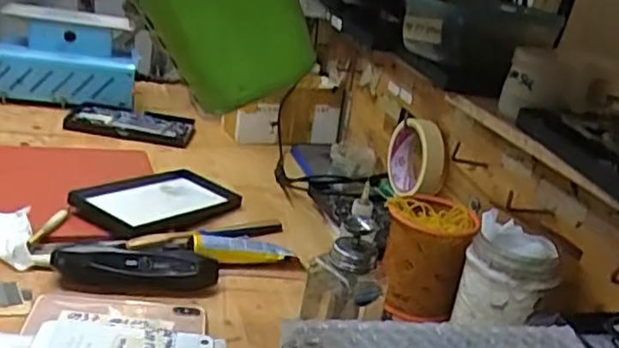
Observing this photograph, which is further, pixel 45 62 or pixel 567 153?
pixel 45 62

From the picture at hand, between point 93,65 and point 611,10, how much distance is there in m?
0.700

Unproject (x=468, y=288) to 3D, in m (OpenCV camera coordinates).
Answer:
(0.130, 0.093, 0.540)

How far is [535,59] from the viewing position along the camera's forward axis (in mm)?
523

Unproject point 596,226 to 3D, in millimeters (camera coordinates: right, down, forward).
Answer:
(226, 42, 522)

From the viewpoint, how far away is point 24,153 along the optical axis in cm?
83.9

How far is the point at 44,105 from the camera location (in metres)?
0.954

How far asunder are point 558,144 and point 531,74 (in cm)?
7.1

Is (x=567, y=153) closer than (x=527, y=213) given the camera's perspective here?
Yes

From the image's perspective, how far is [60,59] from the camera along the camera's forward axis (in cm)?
94.6

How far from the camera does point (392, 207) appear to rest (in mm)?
614

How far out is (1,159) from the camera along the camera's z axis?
85.1 centimetres

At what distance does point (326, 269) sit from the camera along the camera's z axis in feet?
1.794

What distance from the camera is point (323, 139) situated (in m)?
1.040

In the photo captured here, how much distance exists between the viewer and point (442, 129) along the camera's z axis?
72.1 cm

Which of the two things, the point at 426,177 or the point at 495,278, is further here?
the point at 426,177

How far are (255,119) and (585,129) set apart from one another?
55.0 cm

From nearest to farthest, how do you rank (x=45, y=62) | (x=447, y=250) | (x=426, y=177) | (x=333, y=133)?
(x=447, y=250), (x=426, y=177), (x=45, y=62), (x=333, y=133)

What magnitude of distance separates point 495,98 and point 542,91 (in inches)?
1.88

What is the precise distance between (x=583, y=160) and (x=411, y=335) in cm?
19.2

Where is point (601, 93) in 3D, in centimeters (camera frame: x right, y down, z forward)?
(24.6, -6.8, 55.8)

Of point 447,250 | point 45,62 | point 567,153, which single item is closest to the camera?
point 567,153

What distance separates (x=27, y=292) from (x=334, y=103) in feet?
1.827
